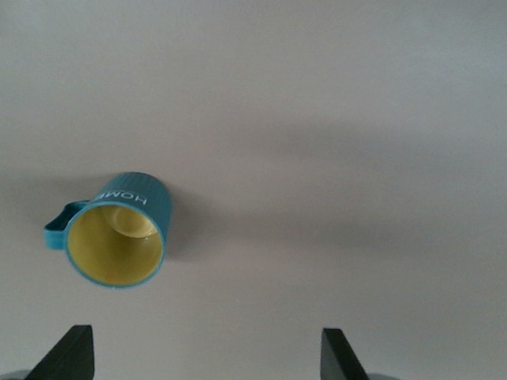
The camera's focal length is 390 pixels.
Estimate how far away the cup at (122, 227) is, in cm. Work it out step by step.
Real size ≈ 11.4 cm
Opposite edges: (78, 271), (164, 186)
Apparent size = √((164 − 78)² + (271 − 186)²) = 121 px
Depth = focal length × real size / apparent size = 390 × 11.4 / 121 = 36.7 cm
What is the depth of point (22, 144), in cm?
38.2
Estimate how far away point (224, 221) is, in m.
0.422
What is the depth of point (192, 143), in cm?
39.2
